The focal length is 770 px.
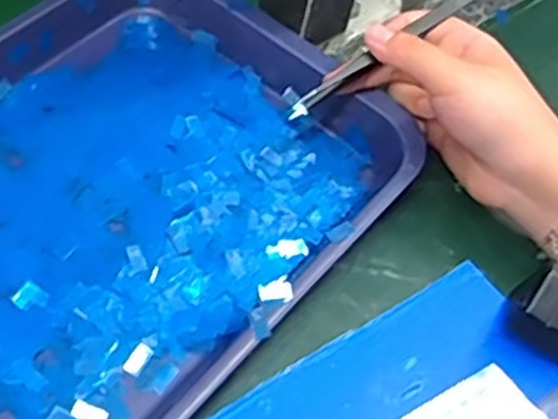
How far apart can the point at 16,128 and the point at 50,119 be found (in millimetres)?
19

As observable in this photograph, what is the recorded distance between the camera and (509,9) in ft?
1.755

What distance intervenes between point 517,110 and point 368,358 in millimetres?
135

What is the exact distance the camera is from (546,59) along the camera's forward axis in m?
0.508

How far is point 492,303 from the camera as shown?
1.264 feet

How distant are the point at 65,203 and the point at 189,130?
0.265ft

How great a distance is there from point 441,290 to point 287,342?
82 mm

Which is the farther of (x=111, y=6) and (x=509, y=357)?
(x=111, y=6)

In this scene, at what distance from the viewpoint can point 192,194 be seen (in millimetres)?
390

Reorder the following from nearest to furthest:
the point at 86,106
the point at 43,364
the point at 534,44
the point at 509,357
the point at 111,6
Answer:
the point at 43,364 → the point at 509,357 → the point at 86,106 → the point at 111,6 → the point at 534,44

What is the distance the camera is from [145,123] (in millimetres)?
405

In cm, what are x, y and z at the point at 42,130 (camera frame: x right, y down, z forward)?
(-12.6, -4.2, 39.6)

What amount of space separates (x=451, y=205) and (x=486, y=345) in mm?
85

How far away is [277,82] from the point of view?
17.43 inches

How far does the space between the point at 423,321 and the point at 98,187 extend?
17.1cm

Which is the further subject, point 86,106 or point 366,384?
point 86,106

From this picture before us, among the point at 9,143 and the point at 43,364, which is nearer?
the point at 43,364

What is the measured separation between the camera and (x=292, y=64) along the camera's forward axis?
17.05 inches

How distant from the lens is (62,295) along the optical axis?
13.66 inches

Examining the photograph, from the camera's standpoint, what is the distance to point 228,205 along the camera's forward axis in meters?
0.390

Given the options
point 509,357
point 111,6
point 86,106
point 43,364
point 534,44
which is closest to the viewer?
point 43,364

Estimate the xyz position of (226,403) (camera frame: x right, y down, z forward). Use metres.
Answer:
(-0.024, 0.085, 0.338)

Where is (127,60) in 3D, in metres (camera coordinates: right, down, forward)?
(-0.088, -0.086, 0.437)
